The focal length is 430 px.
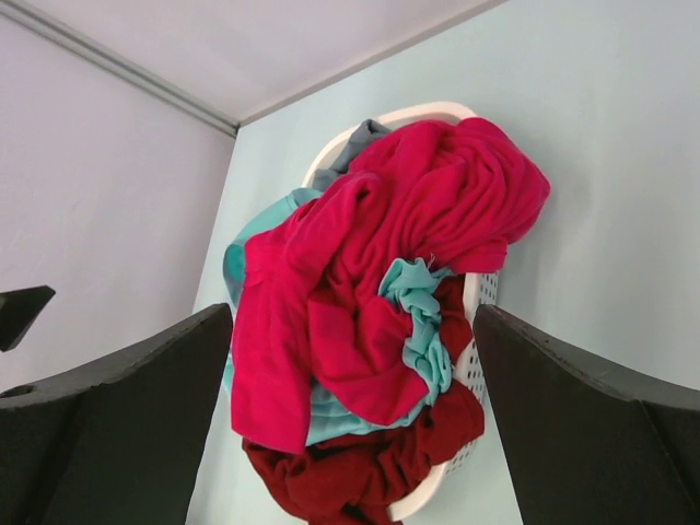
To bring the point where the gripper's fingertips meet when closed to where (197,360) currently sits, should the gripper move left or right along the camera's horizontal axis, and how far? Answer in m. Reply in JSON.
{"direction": "left", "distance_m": 0.043}

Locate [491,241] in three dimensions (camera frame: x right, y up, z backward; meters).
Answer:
(0.097, 0.017, -0.303)

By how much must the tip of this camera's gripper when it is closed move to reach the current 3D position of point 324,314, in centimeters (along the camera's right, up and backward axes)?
(-2.0, -1.7, -15.2)

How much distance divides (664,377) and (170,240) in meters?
0.815

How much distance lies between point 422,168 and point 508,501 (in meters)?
0.269

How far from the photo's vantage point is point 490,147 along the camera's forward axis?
31.2 centimetres

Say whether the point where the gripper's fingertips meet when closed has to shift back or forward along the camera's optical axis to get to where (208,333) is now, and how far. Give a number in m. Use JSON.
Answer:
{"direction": "back", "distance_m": 0.021}

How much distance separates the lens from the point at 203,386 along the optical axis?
12.4cm

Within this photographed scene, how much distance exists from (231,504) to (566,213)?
0.555 metres

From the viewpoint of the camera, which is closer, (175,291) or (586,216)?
(586,216)

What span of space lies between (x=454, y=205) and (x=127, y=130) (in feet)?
2.422

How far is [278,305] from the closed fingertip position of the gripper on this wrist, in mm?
161

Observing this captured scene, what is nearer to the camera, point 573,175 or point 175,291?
point 573,175

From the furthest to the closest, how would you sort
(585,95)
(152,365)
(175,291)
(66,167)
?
(175,291), (66,167), (585,95), (152,365)

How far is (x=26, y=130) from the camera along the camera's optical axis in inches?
27.11

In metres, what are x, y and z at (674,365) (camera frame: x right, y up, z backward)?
(0.215, -0.068, -0.285)

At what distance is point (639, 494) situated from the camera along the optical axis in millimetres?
67

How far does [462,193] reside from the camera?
0.293 m

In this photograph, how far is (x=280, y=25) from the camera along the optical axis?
615mm

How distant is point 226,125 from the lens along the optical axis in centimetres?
91.7

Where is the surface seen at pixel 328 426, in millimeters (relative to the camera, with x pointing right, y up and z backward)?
(-19, -118, -314)

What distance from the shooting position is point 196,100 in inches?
33.66

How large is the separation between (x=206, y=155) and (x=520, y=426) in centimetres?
91.2

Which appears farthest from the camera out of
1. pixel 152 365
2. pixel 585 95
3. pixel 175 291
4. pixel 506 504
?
pixel 175 291

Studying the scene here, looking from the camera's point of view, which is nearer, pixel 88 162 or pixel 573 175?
pixel 573 175

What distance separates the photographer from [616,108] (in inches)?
14.06

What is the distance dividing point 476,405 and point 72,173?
2.522 feet
